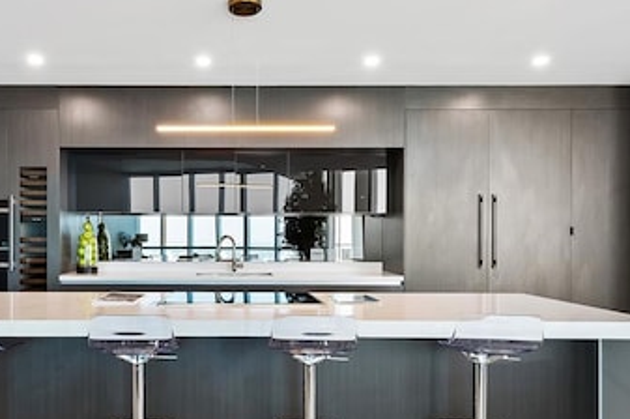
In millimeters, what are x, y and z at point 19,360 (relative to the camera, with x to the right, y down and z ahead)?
(-1418, 722, 2411)

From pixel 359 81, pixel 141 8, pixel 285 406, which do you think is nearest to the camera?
pixel 285 406

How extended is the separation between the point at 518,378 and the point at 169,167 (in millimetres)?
3263

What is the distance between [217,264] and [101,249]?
111 cm

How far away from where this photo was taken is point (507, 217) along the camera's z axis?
16.6 feet

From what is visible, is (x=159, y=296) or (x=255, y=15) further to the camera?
(x=255, y=15)

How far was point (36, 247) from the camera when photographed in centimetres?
450

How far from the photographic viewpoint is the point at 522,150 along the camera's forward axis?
16.8 feet

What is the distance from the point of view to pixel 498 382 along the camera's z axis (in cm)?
277

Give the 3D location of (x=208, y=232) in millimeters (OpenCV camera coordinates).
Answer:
(-1033, 227, 5142)

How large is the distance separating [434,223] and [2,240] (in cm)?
373

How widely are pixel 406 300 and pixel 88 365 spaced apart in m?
1.67

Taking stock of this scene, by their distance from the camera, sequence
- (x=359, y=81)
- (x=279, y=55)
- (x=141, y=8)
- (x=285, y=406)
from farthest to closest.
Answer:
(x=359, y=81)
(x=279, y=55)
(x=141, y=8)
(x=285, y=406)

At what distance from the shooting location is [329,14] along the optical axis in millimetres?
3348

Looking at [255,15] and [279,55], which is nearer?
[255,15]

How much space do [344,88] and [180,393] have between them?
10.5 feet

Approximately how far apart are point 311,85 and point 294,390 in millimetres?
2956

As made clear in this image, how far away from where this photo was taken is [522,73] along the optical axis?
189 inches

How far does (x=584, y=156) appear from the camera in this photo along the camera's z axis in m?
5.20

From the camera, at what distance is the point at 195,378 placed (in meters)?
2.56

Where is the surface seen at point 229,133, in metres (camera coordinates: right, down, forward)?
(-0.77, -0.65, 4.77)

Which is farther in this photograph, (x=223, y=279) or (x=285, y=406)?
(x=223, y=279)

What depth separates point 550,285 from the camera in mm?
5090
